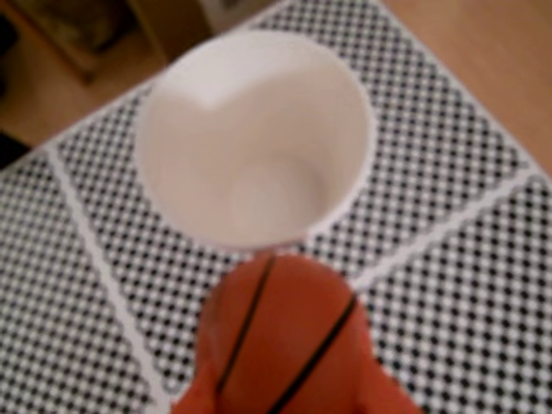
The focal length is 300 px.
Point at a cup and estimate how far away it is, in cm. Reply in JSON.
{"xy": [254, 142], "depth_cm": 15.9}
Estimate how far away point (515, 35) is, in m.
0.225
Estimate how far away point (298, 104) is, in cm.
14.2
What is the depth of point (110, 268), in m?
0.210
